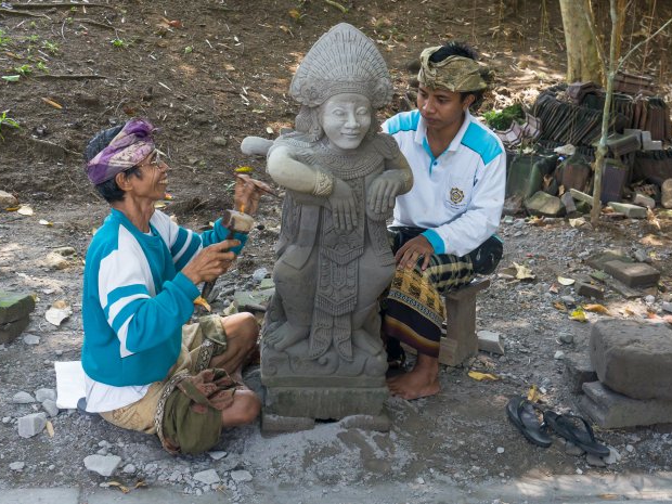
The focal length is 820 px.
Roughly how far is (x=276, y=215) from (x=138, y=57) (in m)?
3.02

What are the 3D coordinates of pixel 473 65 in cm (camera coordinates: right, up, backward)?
(65, 89, -391)

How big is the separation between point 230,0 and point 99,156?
290 inches

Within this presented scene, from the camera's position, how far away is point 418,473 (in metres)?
3.46

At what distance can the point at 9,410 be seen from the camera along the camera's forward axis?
3678 mm

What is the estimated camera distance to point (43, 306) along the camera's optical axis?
4.63 metres

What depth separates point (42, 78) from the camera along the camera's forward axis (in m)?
7.57

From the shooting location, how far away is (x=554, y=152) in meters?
7.06

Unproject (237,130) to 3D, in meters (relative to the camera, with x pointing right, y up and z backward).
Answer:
(-0.93, 1.16, -7.80)

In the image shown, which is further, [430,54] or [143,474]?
[430,54]

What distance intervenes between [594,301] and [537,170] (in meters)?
1.84

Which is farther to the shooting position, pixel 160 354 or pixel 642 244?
pixel 642 244

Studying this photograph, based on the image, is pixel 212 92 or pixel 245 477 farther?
pixel 212 92

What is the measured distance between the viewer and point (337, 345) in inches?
141

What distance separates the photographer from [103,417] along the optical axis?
3.48 m

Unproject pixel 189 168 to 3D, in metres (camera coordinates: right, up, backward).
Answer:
(-1.27, 0.72, -7.10)

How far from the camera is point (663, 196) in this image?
22.4ft

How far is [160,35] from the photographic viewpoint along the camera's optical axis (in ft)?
29.3

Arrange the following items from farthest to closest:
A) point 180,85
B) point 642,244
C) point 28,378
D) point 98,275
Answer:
point 180,85 > point 642,244 > point 28,378 > point 98,275

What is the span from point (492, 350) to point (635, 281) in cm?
148

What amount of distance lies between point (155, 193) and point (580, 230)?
156 inches

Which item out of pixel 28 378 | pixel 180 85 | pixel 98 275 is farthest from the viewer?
pixel 180 85

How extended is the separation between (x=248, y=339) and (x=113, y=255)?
3.24 feet
